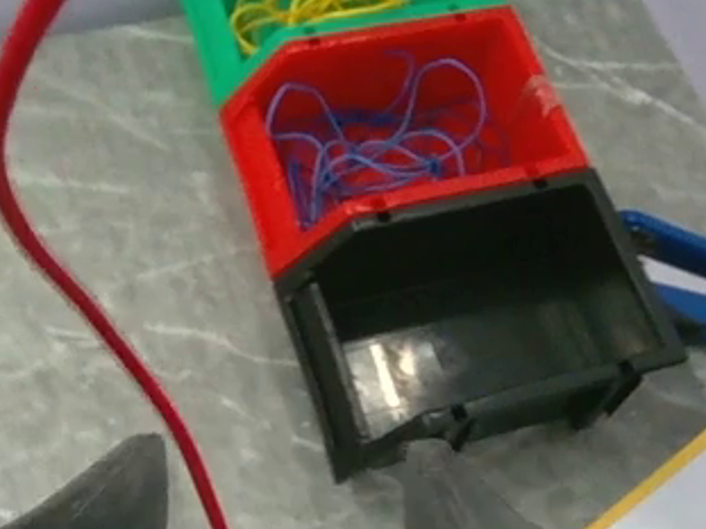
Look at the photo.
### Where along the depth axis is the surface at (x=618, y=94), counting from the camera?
I'd estimate 68.4cm.

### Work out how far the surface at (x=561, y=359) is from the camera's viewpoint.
56.7cm.

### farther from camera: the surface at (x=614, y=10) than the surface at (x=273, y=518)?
Yes

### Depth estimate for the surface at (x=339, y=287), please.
About 55.5cm.

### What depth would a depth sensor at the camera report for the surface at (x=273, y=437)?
Looks like 52.8cm.

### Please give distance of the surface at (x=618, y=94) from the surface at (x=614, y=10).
About 7.9cm.

